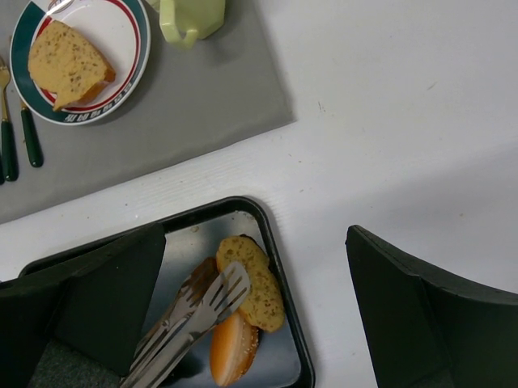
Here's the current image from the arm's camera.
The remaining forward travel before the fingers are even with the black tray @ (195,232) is 13 centimetres.
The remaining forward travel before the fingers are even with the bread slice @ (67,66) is 28 centimetres.
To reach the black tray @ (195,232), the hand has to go left.
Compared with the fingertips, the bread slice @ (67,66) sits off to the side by 24 centimetres left.
